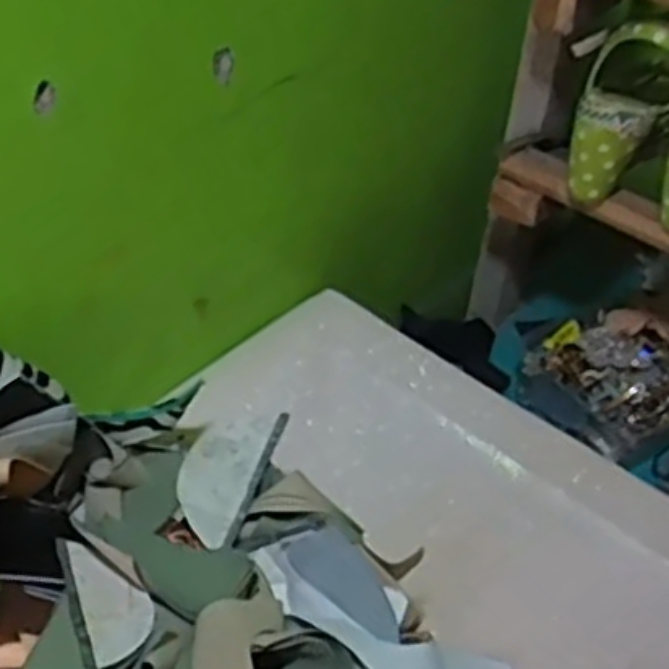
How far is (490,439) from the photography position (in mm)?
809

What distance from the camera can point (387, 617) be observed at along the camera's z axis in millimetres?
583

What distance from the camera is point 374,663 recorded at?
0.55 m

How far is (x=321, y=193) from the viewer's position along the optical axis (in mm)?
887

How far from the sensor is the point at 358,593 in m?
0.60

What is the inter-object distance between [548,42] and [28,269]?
0.49m

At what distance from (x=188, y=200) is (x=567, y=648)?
0.42 meters

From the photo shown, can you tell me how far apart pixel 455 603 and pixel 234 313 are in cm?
30.9

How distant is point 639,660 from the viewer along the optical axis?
691 mm

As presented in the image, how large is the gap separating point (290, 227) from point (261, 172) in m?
0.09

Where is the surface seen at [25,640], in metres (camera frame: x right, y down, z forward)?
(-0.166, 0.164, 0.511)

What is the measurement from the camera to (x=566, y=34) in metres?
0.86

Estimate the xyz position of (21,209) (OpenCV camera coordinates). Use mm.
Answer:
(-202, -80, 633)

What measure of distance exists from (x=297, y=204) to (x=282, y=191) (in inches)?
1.00

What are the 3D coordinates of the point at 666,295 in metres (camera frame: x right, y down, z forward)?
(0.371, -0.040, 1.182)

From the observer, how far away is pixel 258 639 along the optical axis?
1.776ft

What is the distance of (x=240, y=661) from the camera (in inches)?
20.71
